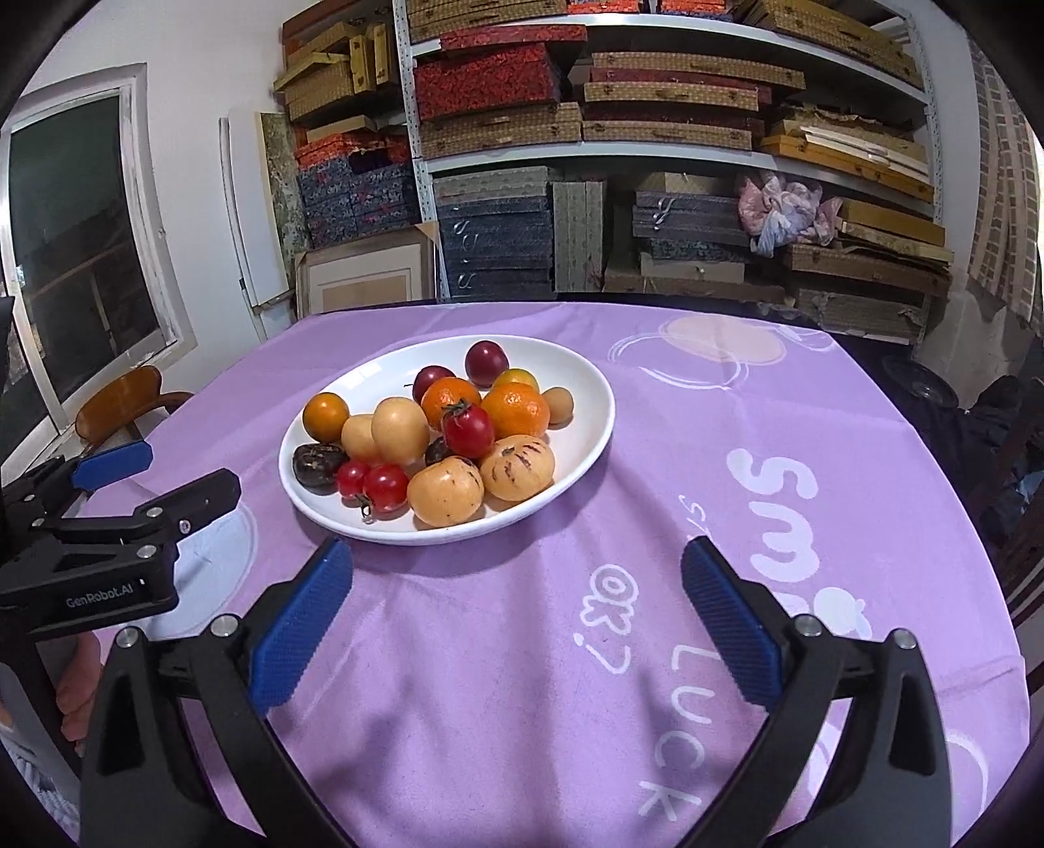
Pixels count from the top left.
Question: What width must the gripper clear to close on the red tomato near x=469, y=437? A rough figure will do.
Answer: 3 cm

Question: Is it the red tomato near x=469, y=437 or the white plate that's closer to the camera?
Answer: The red tomato

